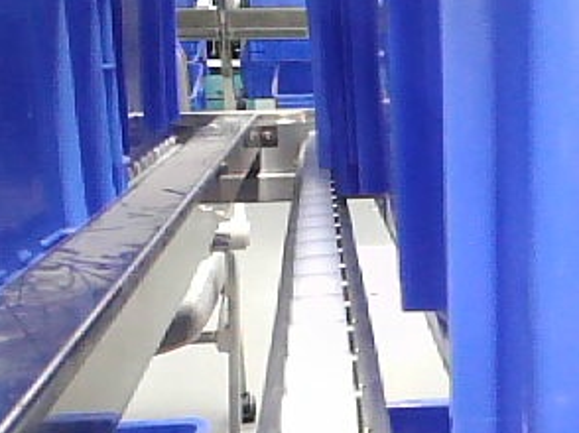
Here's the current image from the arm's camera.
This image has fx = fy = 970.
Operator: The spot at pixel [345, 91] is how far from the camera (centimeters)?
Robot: 65.4
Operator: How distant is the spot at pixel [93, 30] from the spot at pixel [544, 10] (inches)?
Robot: 15.3
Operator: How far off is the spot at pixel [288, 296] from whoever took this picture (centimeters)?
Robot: 45.2
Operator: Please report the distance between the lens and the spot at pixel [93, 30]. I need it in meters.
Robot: 0.519
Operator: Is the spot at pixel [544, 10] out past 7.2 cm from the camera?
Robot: Yes.
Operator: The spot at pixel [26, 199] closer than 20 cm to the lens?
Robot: No.
